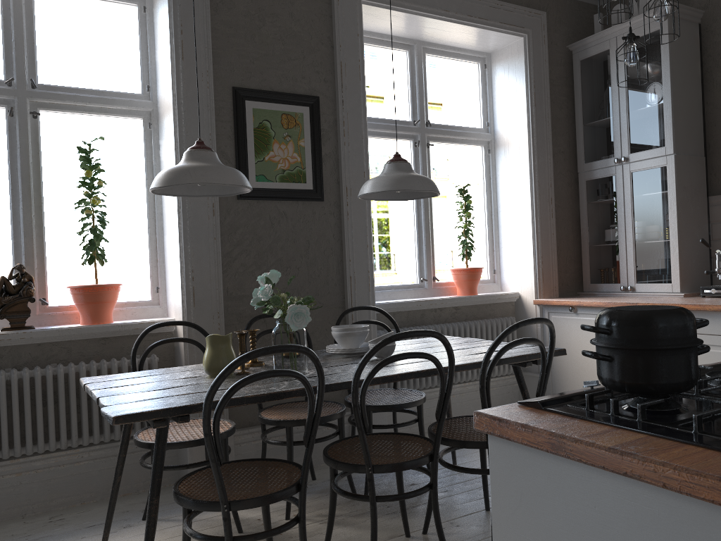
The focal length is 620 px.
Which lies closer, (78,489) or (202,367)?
(202,367)

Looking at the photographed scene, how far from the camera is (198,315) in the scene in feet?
10.7

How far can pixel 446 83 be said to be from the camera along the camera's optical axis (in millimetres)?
9122

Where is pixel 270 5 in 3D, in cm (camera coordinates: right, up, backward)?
(-66, 151, -354)

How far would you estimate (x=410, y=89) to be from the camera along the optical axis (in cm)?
451

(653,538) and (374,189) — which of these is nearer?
(653,538)

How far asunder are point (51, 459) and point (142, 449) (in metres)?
0.43

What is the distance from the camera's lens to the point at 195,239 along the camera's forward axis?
327cm

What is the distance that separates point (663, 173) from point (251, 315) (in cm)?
281

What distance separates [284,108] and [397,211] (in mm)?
5131

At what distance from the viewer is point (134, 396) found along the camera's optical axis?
2.12 m

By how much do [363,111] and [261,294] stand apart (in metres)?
1.84

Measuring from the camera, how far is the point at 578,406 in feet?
3.70

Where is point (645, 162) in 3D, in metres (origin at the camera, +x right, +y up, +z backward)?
(1.75, 0.73, -4.23)

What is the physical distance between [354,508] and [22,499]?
5.33ft

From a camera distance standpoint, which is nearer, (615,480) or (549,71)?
(615,480)

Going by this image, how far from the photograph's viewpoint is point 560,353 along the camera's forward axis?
110 inches

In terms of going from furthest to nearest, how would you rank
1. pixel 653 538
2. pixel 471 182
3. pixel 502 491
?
pixel 471 182 > pixel 502 491 > pixel 653 538

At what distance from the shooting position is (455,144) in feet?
15.5

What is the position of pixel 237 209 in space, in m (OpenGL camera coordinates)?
(-0.82, 0.33, -3.42)

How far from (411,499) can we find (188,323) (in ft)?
4.58

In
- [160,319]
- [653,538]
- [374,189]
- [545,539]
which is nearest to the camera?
[653,538]

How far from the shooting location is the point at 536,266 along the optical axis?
4552mm
